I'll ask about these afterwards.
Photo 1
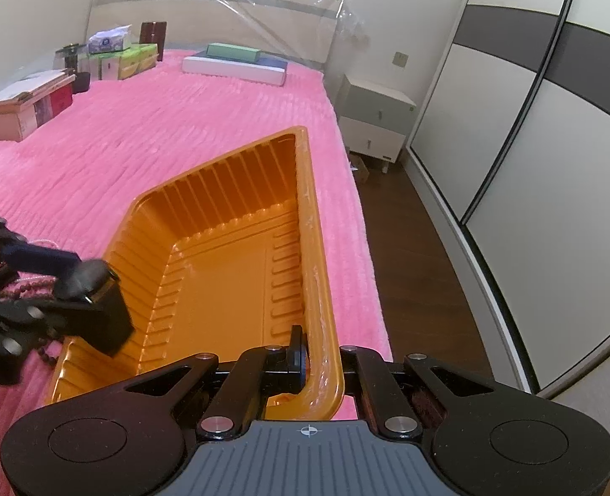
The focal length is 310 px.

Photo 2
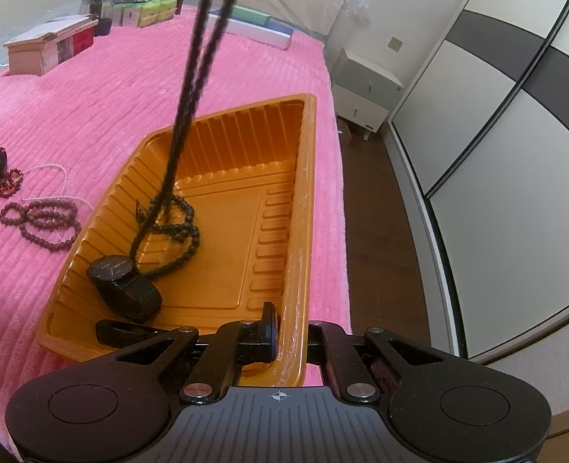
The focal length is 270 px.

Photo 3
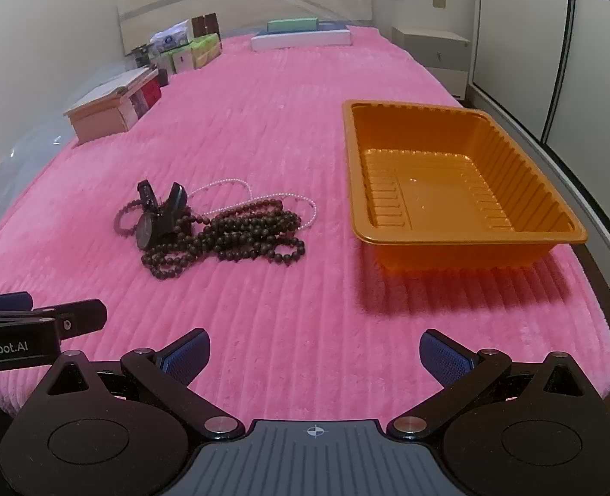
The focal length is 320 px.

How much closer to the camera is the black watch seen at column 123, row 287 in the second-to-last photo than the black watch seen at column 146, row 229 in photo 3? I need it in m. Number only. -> 0.138
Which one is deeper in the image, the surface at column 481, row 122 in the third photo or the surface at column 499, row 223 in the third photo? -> surface at column 481, row 122 in the third photo
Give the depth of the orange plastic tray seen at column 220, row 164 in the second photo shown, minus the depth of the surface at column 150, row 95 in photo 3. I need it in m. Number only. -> -0.395
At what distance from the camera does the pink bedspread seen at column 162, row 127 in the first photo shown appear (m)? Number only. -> 0.553
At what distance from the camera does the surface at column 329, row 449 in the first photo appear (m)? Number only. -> 0.049
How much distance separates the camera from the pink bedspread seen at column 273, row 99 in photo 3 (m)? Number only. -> 0.604
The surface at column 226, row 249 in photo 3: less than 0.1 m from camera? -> No
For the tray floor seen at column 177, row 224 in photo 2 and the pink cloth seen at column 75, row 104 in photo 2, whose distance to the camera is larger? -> pink cloth
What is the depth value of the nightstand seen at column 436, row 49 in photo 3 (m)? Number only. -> 1.438
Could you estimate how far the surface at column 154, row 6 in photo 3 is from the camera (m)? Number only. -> 1.406
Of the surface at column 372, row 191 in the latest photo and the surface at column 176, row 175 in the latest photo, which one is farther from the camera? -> surface at column 176, row 175 in the latest photo
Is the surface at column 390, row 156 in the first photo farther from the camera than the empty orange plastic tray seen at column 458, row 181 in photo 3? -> Yes
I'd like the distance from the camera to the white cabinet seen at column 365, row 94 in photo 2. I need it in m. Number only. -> 1.527
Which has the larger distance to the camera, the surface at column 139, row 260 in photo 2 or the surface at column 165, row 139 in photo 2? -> surface at column 165, row 139 in photo 2
